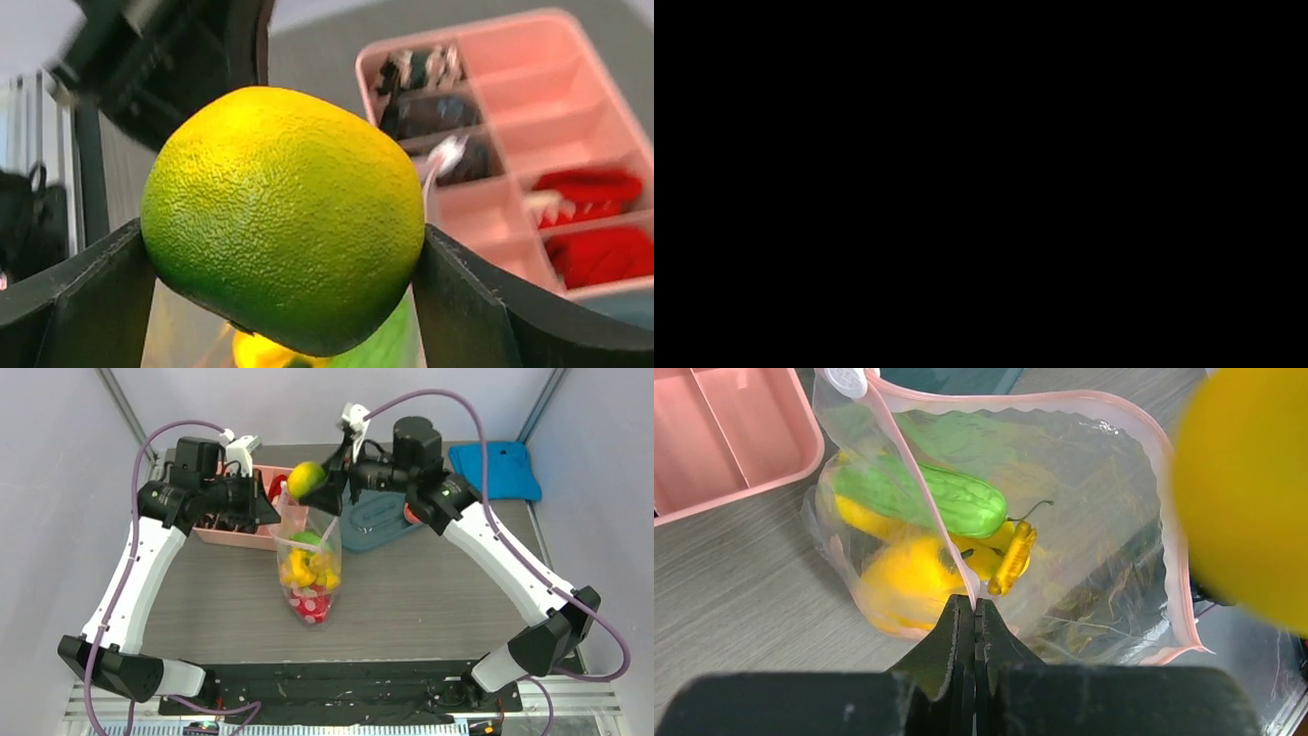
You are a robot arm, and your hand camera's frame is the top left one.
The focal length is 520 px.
<question>Is the gap between the fingertips and the dimpled green-yellow lime @ (284,217) smaller than 0.017 meters? (yes/no)</question>
<answer>no</answer>
